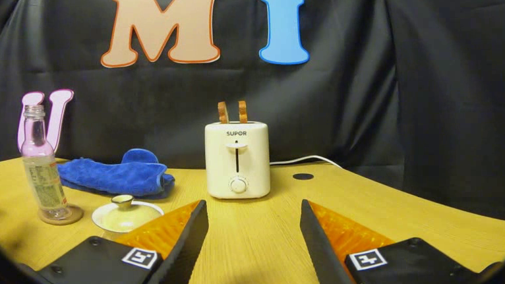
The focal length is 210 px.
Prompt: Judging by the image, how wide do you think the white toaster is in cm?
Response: 12.4 cm

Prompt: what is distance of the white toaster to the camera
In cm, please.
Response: 38.6 cm

